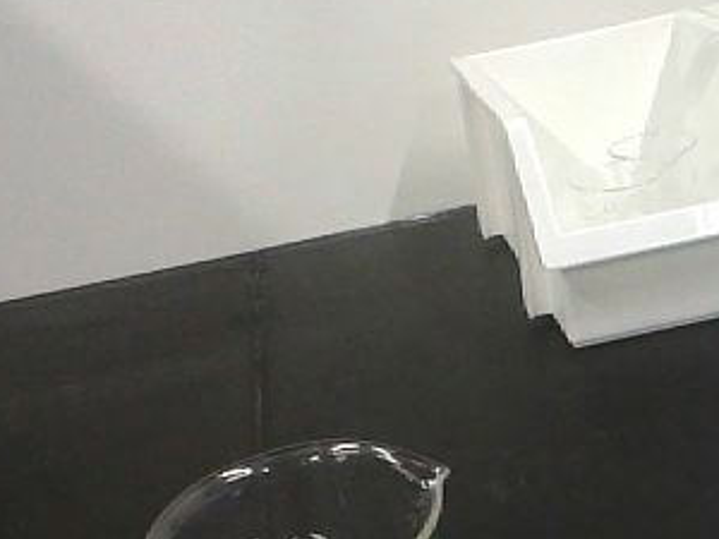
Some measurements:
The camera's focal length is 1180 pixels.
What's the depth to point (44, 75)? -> 30.5 in
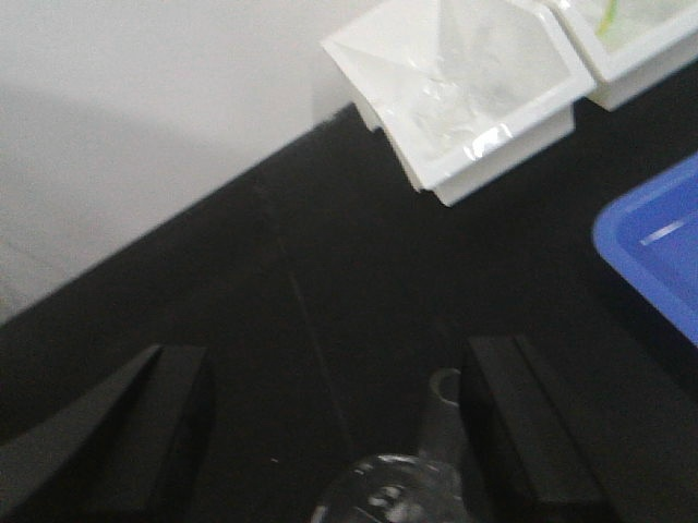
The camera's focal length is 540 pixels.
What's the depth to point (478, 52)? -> 21.8 in
